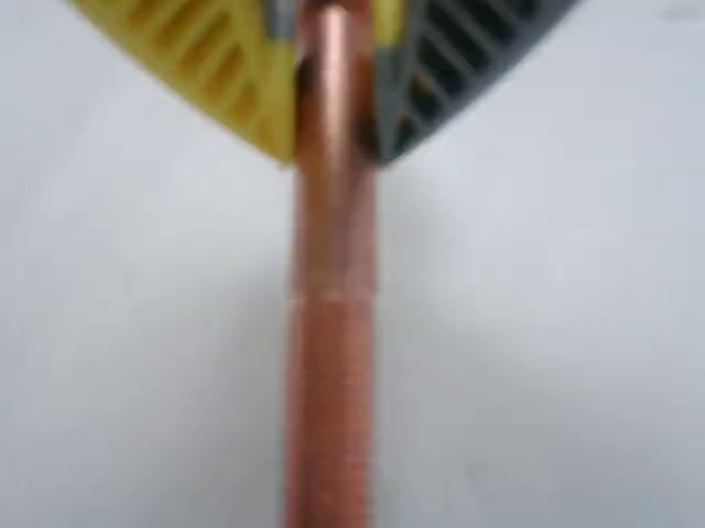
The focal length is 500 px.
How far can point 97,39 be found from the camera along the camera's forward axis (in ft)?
0.518

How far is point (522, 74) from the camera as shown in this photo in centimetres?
12.8

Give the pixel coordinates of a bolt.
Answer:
(331, 363)
